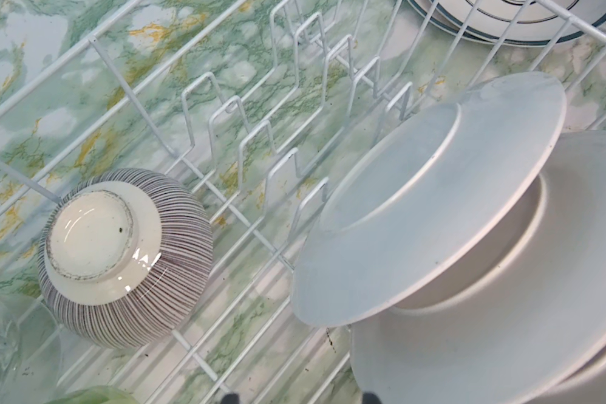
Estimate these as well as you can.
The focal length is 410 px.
Question: Can you confirm whether the striped ribbed bowl located at (110,226) is wider than 19 cm? True or false?
Answer: false

Question: Can you tell me if the striped ribbed bowl located at (110,226) is right or left of the top plate located at (435,185) in this shot?
Answer: left

